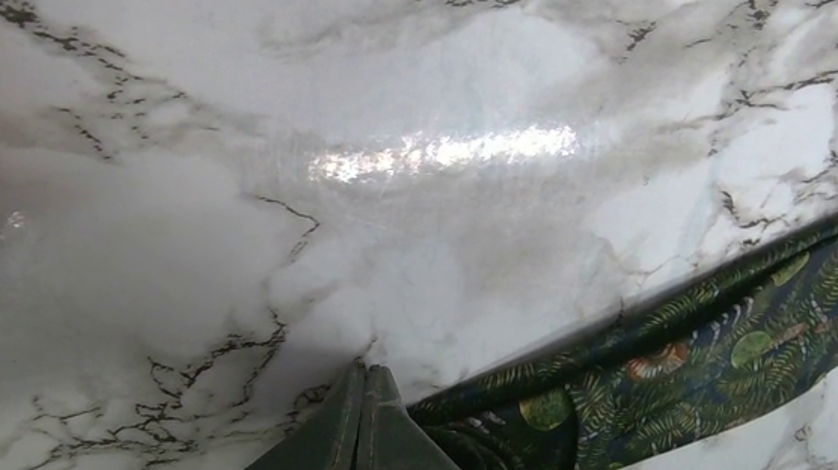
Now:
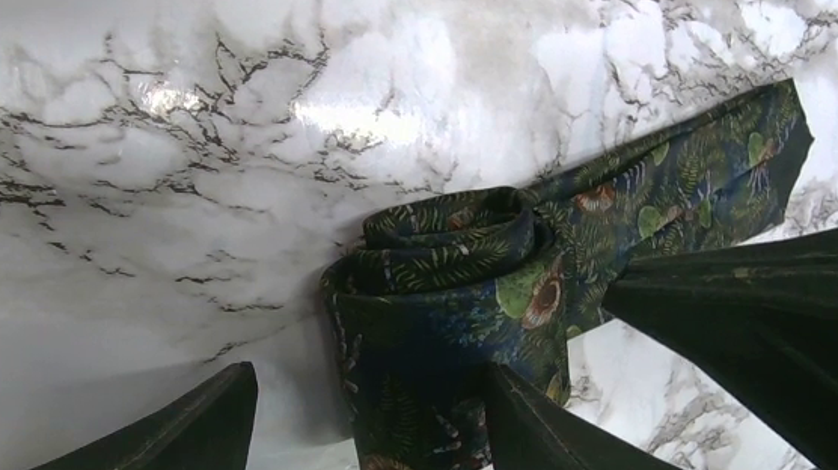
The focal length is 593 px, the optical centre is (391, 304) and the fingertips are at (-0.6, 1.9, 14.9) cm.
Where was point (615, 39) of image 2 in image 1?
[735, 161]
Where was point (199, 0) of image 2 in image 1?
[121, 338]
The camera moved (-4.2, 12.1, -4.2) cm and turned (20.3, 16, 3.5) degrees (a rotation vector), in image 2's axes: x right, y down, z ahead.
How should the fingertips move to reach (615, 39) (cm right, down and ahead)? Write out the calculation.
Same point in image 1: (735, 161)
Lens distortion: small
Without the rotation = (735, 161) rotated by (-20.3, -16, -3.5) degrees = (532, 366)
Disparity in y = 366 - 39 = 327 px
Pixels from centre = 366 - 304 = 62 px
Depth = (focal length * move down - pixels from centre * move ahead) / disparity = (593 * 12.1 - 62 * (-4.2)) / 327 = (7175.3 - (-260.4)) / 327 = 7435.7 / 327 = 22.7 cm
Right of the camera = (x - centre x) * depth / focal length = (615 - 391) * 22.7 / 593 = 8.6 cm
Down from the camera = (y - centre y) * depth / focal length = (39 - 304) * 22.7 / 593 = -10.1 cm
Offset = (right, down, depth) - fingertips = (8.6, -10.1, 22.7) - (-0.6, 1.9, 14.9) = (9.2, -12.0, 7.8) cm
If I closed now, would that point be between the fingertips? no
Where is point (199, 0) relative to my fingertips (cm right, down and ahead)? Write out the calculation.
Same point in image 1: (121, 338)
Lens distortion: small
Without the rotation = (121, 338) rotated by (-20.3, -16, -3.5) degrees = (-152, 626)
Disparity in y = 626 - 0 = 626 px
Pixels from centre = 626 - 304 = 322 px
Depth = (focal length * move down - pixels from centre * move ahead) / disparity = (593 * 12.1 - 322 * (-4.2)) / 626 = (7175.3 - (-1352.4)) / 626 = 8527.7 / 626 = 13.6 cm
Right of the camera = (x - centre x) * depth / focal length = (199 - 391) * 13.6 / 593 = -4.4 cm
Down from the camera = (y - centre y) * depth / focal length = (0 - 304) * 13.6 / 593 = -7.0 cm
Offset = (right, down, depth) - fingertips = (-4.4, -7.0, 13.6) - (-0.6, 1.9, 14.9) = (-3.8, -8.9, -1.3) cm
If I closed now, would that point be between the fingertips? no
